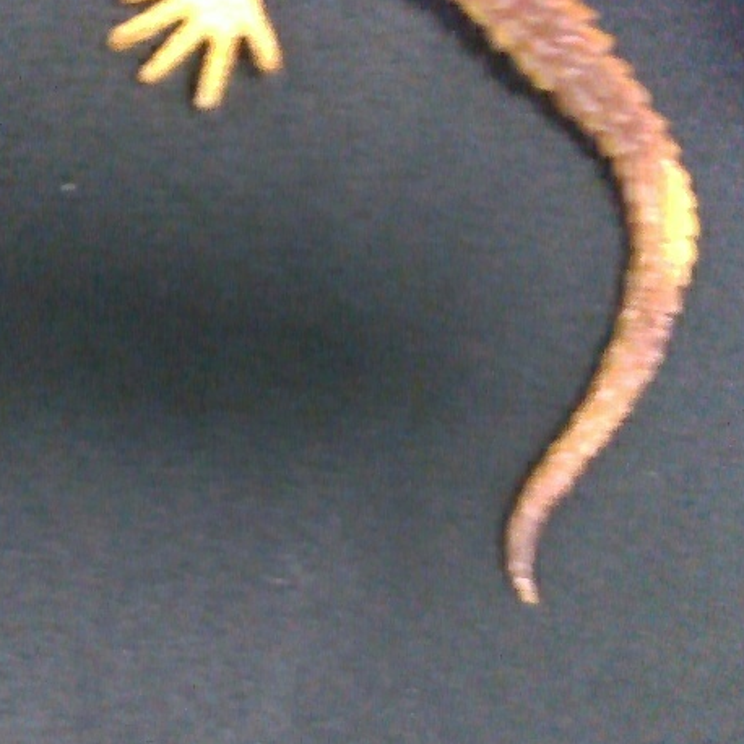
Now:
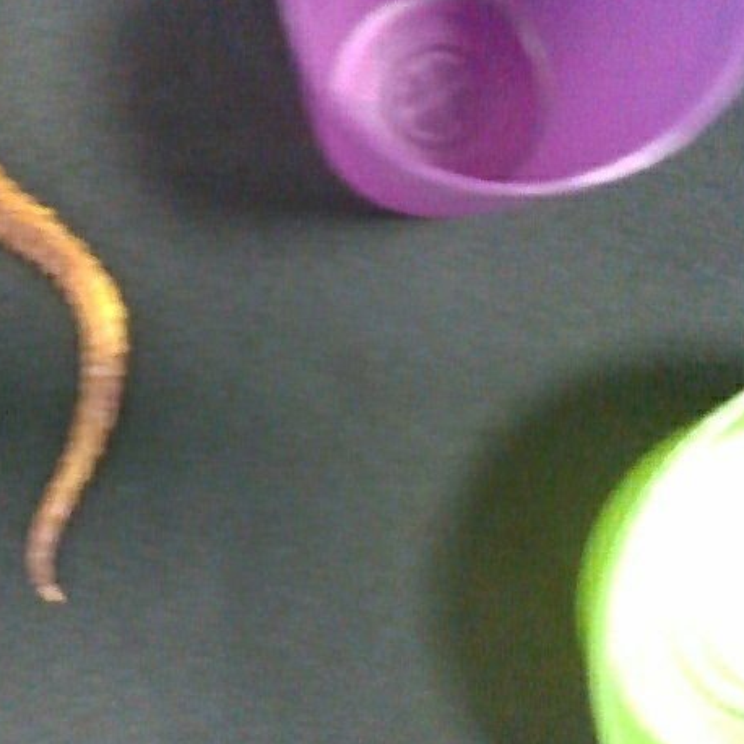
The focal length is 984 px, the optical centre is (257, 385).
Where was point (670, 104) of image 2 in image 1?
out of view
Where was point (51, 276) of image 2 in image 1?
[610, 160]
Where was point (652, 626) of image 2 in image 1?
out of view
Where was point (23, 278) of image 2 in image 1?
[567, 156]
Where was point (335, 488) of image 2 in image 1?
out of view
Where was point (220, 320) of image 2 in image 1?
out of view
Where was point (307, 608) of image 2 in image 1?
out of view
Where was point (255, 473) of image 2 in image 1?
out of view
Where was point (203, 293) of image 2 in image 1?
out of view
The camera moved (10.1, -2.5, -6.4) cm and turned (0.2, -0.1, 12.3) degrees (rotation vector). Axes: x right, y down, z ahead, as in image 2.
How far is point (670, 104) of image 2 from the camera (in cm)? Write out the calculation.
Match in image 1: out of view, so can't triangulate
Depth ≈ 16.3 cm
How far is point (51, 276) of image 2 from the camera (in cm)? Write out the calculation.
Match in image 1: (610, 160)
Lens distortion: small
Corrected for the turn = (610, 160) rotated by (-0.2, 0.1, -12.3) degrees = (556, 93)
Shift in x = 556 − 51 = 505 px
Pixels from centre = 556 − 257 = 299 px
Depth = (focal length × move right − pixels from centre × move ahead) / shift = (984 × 10.1 − 299 × (-6.4)) / 505 = (9938.4 − (-1913.6)) / 505 = 11852 / 505 = 23.5 cm
